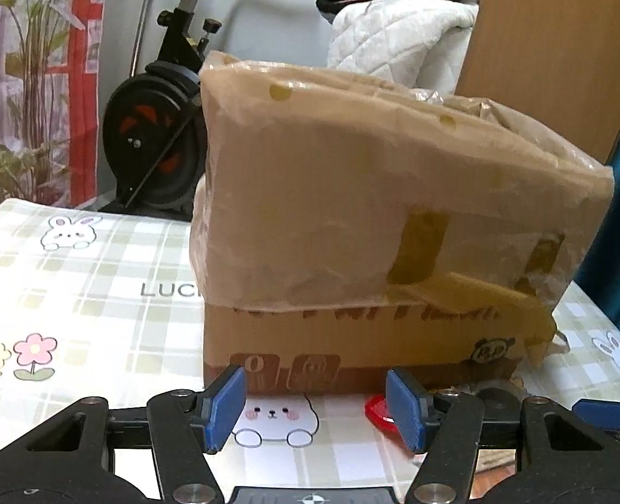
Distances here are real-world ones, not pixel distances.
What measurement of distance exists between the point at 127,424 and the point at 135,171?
151.3 centimetres

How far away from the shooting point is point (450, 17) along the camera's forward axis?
785 mm

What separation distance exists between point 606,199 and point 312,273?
23.6 cm

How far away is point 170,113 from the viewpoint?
125.6cm

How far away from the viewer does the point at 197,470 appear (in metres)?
0.066

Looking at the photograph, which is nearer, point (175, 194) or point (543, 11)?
point (543, 11)

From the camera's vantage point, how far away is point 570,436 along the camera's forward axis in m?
0.071

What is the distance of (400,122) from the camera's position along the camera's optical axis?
20.8 centimetres

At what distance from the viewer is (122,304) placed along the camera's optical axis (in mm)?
392

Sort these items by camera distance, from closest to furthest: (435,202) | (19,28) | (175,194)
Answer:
(435,202) < (19,28) < (175,194)

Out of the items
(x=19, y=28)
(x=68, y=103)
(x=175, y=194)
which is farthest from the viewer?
(x=175, y=194)

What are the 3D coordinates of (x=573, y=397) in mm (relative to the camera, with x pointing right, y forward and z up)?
(305, 386, -165)

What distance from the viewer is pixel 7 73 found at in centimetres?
70.4

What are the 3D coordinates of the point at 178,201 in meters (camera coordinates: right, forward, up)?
(-0.483, 1.467, 0.190)

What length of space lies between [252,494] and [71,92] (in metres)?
1.176

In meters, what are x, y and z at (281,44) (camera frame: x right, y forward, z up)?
(-0.108, 1.388, 0.764)

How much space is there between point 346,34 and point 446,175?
84.0 cm

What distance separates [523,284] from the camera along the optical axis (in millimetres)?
287

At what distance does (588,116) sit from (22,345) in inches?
35.94

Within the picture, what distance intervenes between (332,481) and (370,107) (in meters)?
0.255

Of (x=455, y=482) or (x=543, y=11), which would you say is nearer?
(x=455, y=482)

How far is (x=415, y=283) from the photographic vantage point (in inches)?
10.40

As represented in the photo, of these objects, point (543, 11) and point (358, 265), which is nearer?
point (358, 265)
